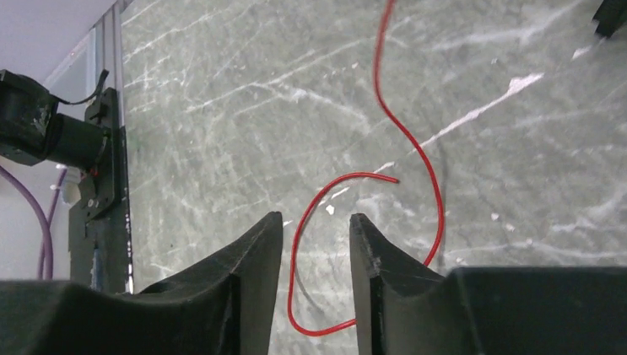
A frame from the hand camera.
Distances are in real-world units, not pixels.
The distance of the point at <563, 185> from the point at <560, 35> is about 102 mm.
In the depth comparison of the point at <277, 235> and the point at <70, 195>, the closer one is the point at <277, 235>.
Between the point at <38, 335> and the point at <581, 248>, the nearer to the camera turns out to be the point at <38, 335>.
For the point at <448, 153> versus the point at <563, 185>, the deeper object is the point at <448, 153>.
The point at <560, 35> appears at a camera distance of 232 mm.
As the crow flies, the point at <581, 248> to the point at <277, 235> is 173 mm.
